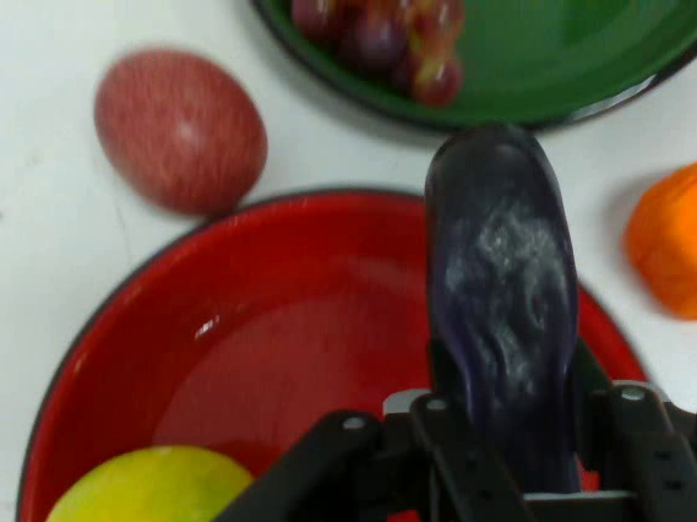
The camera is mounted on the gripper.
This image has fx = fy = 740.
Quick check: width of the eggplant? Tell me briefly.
Roughly 3.6 centimeters.
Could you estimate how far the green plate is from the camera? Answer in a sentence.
It's 30.6 centimeters away.
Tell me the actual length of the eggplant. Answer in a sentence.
That's around 8.1 centimeters.
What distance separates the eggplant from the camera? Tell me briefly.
Estimated at 17.7 centimeters.
